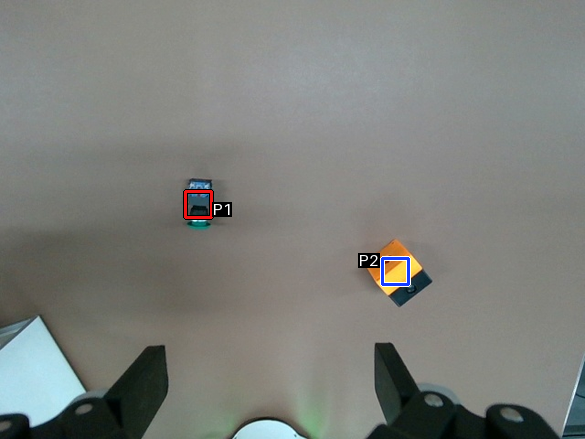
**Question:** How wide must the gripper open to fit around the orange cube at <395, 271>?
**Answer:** roughly 2.9 in

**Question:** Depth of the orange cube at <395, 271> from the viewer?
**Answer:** roughly 22.4 in

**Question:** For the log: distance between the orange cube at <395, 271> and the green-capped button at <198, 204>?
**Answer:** roughly 13.0 in

